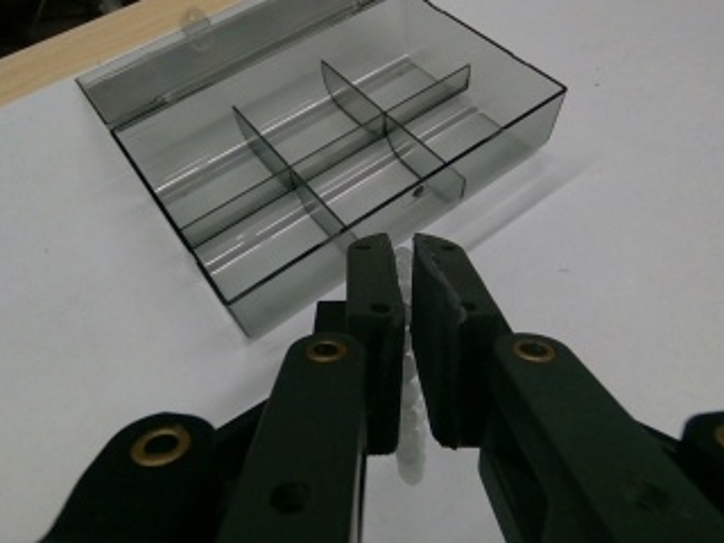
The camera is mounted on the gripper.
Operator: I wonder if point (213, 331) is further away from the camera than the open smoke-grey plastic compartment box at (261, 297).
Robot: yes
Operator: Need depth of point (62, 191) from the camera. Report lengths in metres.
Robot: 0.28 metres
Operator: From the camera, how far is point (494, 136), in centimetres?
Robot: 21 centimetres
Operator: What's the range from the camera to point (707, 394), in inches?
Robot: 8 inches
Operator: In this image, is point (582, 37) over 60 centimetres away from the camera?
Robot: no
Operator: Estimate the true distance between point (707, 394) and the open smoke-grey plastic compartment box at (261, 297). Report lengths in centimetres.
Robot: 18 centimetres
